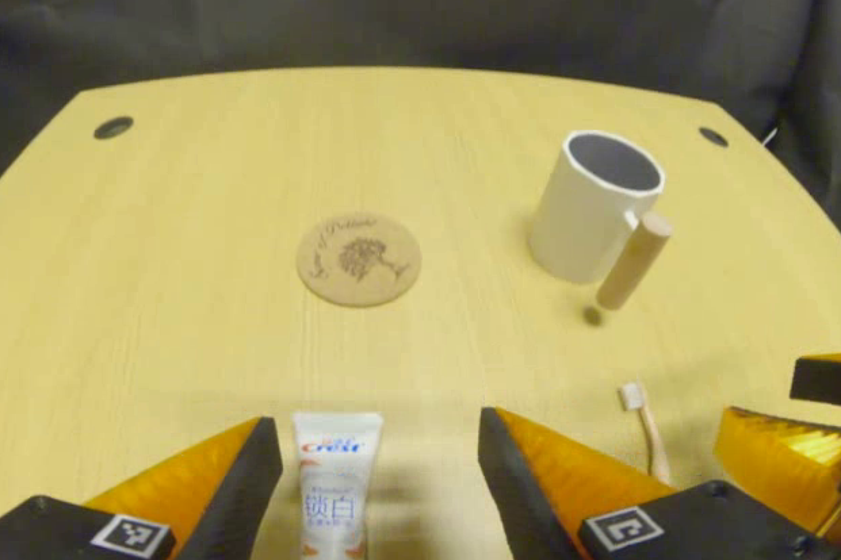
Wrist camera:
The round coaster — how wide is it in reality, in m?
Answer: 0.096
what depth is the white cup at
I need it in m.
Answer: 0.246
For this image, determine the depth of the round coaster. I need it in m.
Answer: 0.339
